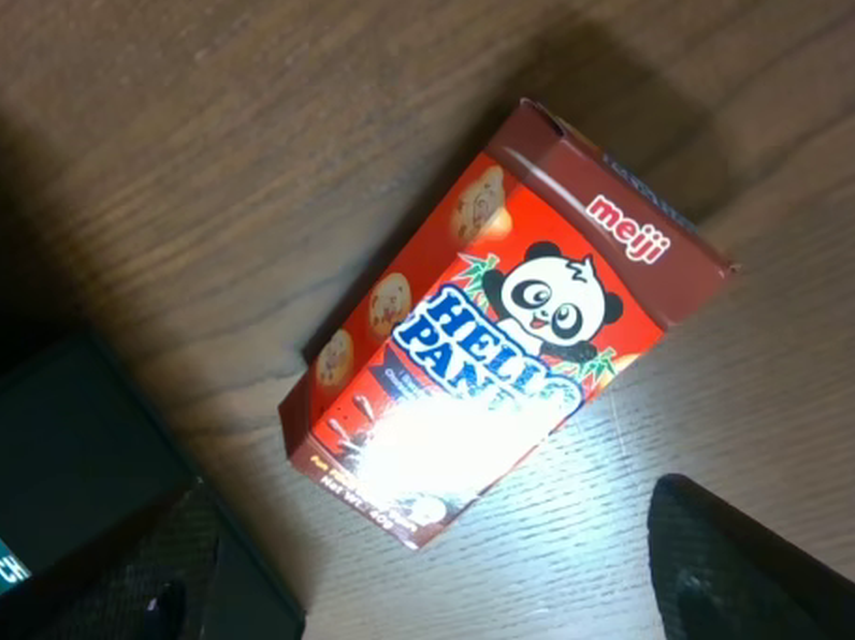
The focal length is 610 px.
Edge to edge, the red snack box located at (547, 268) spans 7.1 centimetres.
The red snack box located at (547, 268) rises 4.1 centimetres from the table.
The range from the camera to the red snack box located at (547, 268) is 16.7 centimetres.
